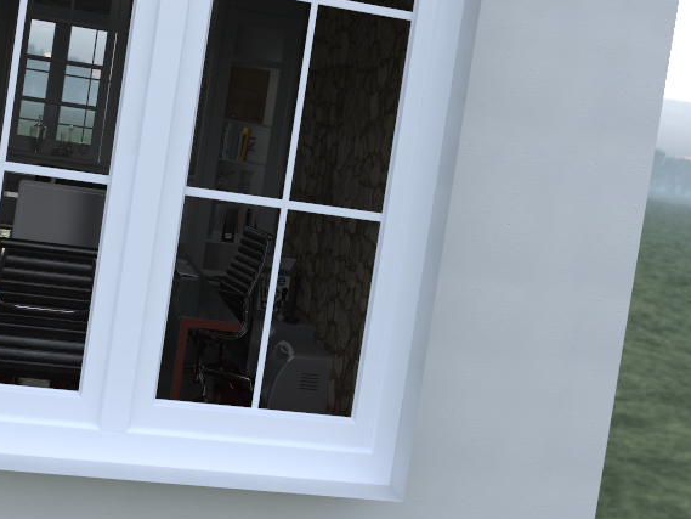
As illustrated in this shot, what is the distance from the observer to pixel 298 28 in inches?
330

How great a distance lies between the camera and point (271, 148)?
8.45 m

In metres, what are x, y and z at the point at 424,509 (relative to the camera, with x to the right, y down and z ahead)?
(0.23, 0.72, 3.17)

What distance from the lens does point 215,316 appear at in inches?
194

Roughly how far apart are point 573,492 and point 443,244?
86cm

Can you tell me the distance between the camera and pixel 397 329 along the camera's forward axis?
2934 mm

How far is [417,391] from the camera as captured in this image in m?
2.86

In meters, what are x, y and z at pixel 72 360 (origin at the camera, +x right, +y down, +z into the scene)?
(-1.15, 0.43, 4.53)

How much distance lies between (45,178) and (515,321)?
165 inches

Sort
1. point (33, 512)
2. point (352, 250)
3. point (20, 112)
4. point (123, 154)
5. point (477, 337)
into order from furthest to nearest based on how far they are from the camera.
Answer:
point (20, 112) → point (352, 250) → point (477, 337) → point (33, 512) → point (123, 154)

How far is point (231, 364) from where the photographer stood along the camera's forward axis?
24.5ft

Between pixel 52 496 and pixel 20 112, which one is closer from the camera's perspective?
pixel 52 496

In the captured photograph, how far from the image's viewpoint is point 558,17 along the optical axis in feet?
10.1

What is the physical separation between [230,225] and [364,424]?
567cm

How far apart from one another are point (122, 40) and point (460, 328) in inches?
237

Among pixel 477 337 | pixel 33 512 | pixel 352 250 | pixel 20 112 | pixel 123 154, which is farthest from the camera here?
pixel 20 112

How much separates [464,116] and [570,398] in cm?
90

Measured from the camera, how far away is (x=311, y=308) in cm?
703

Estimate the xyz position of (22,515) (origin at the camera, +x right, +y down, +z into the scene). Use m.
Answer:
(-0.87, 0.69, 2.89)

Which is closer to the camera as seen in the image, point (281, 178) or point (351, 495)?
point (351, 495)

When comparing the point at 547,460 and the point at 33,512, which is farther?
the point at 547,460

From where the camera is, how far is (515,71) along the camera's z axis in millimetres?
3061

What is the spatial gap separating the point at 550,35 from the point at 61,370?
8.38ft
